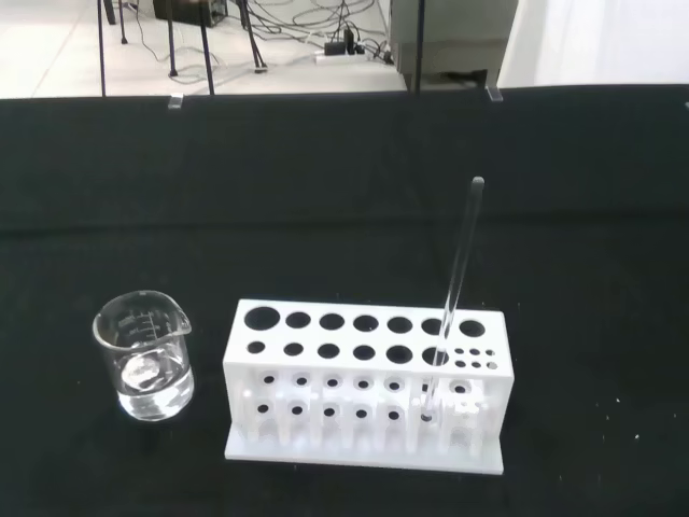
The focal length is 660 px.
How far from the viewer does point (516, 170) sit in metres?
0.886

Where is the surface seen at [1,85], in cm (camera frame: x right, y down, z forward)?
(-136.9, -69.0, 262.7)

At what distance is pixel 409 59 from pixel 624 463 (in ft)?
7.370

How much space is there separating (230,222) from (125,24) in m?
2.693

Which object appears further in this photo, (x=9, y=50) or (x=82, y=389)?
(x=9, y=50)

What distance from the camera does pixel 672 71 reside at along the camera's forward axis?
1393 millimetres

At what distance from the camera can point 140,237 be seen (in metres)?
0.767

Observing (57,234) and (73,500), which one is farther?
(57,234)

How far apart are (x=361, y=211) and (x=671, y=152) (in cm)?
45.8

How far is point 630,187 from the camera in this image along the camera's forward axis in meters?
0.860

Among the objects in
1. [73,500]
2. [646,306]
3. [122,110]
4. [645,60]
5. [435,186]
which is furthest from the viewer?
[645,60]

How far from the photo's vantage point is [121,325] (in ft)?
1.855

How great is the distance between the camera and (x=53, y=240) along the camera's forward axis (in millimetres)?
762

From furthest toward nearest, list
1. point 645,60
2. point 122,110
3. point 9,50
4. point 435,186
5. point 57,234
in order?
1. point 9,50
2. point 645,60
3. point 122,110
4. point 435,186
5. point 57,234

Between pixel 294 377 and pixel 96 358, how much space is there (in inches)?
8.80

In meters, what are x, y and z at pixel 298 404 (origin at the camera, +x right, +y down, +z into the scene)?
(-0.040, 0.119, 0.541)

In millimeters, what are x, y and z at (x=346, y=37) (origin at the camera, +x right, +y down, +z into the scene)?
(-7, -997, 2956)

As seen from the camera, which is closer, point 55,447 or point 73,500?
point 73,500

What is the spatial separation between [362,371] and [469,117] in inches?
23.20

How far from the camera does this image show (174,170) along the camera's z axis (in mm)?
874

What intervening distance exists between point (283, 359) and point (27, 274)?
36.2 centimetres

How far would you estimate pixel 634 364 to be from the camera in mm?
636

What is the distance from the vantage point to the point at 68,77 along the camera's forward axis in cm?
269.3
